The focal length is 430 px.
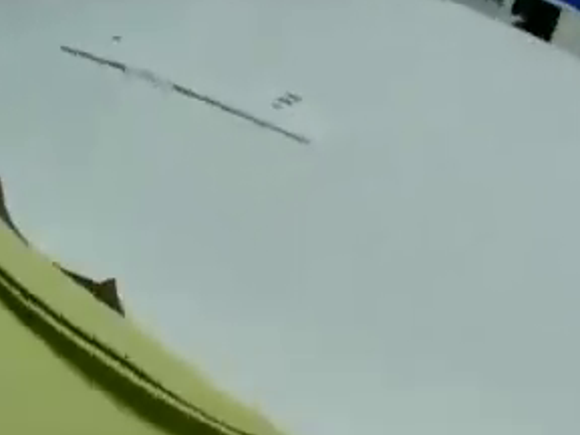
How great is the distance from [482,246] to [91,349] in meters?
0.19

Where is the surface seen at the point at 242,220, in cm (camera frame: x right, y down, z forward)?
(-2.2, 0.1, 19.9)

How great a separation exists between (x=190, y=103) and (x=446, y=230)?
182 millimetres

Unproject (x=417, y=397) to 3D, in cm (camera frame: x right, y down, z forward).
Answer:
(4.7, 6.6, 14.2)

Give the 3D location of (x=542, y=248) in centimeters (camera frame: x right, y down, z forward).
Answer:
(14.2, 1.5, 21.0)

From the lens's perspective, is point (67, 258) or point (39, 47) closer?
point (67, 258)

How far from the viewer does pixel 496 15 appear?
164.6cm

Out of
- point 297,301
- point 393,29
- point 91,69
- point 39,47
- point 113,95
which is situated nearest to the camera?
point 297,301

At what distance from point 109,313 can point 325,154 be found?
15.6cm

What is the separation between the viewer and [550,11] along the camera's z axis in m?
1.56

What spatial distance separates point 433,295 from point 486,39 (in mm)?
497

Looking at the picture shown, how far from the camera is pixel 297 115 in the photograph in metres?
0.28

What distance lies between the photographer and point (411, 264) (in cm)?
19.0

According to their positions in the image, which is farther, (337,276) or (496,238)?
(496,238)

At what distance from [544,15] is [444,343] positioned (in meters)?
2.09

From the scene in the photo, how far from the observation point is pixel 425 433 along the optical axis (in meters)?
0.13

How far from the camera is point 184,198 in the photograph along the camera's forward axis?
206 mm

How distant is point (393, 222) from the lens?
0.21 meters

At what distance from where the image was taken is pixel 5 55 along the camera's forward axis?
0.34m

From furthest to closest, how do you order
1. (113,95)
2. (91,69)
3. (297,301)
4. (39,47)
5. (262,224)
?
(39,47) > (91,69) > (113,95) > (262,224) > (297,301)

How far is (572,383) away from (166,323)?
0.17 m

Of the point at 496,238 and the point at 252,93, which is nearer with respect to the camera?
the point at 496,238

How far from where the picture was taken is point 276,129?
261 millimetres
